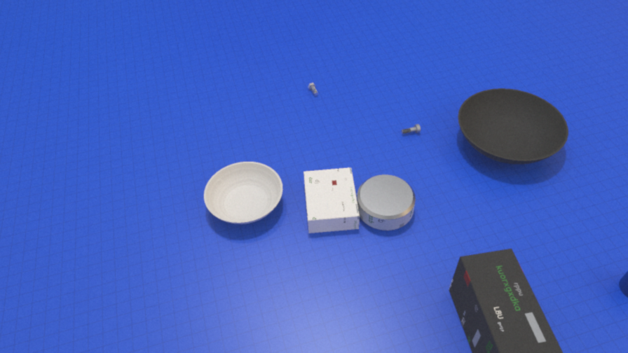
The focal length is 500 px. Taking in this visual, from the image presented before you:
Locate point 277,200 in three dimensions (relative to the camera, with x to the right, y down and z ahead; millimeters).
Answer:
(-53, 36, 737)

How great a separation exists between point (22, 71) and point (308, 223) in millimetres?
723

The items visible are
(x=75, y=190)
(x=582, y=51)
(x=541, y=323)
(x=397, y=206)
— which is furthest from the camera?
(x=582, y=51)

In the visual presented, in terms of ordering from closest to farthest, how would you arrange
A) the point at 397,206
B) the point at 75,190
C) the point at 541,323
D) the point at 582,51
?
the point at 541,323 → the point at 397,206 → the point at 75,190 → the point at 582,51

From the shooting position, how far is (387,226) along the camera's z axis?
720 millimetres

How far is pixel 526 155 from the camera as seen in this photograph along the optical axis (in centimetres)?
81.2

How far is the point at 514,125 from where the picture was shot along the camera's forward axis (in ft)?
2.819

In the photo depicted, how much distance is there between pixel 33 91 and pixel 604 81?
109.2 centimetres

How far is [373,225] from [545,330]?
26.7 centimetres

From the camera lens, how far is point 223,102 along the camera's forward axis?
93.7cm

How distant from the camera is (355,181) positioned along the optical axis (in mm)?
798

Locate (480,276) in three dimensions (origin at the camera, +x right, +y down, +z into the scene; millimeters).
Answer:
(194, 116, 584)

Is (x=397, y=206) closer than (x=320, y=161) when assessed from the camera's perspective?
Yes

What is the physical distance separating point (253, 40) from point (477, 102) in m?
0.486

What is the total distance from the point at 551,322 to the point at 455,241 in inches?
6.19

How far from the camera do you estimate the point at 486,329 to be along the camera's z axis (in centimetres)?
55.1

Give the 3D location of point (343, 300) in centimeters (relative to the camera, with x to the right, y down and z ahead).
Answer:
(3.9, 16.4, 66.3)

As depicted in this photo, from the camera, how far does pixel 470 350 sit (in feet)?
2.009

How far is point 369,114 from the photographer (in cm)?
89.9

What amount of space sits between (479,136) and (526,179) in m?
0.109

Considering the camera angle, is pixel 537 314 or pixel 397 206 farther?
pixel 397 206

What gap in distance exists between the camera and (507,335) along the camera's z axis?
537 mm

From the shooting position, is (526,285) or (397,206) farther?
(397,206)
